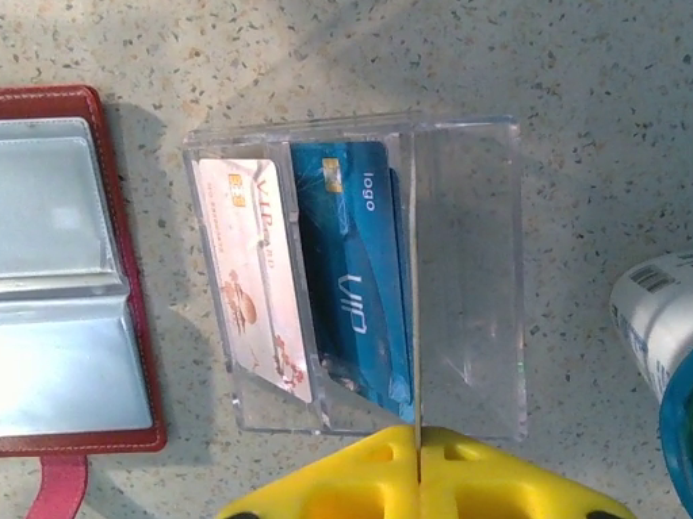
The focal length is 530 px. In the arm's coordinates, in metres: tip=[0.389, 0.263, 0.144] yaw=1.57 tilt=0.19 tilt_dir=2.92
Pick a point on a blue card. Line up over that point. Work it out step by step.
Blue card: pixel (345, 180)
Spot straight below the gripper: (408, 306)
Error right in the picture ~ -0.018 m
Error up in the picture ~ 0.038 m
Picture right, in the arm's axes = (cos(yaw), sin(yaw)) = (cos(1.57), sin(1.57)) = (0.001, 1.000)
Picture up, in the arm's axes = (-sin(yaw), cos(yaw)) = (-1.000, 0.001)
Move = error right * picture right + error up * picture up = -0.018 * (0.001, 1.000) + 0.038 * (-1.000, 0.001) = (-0.038, -0.018) m
Target = tip + move = (0.389, 0.263) + (-0.038, -0.018) = (0.351, 0.245) m
Distance to move = sqrt((-0.038)**2 + (-0.018)**2) = 0.042 m
Lined up before moving (within 0.02 m)? 0.042 >= 0.02, so no
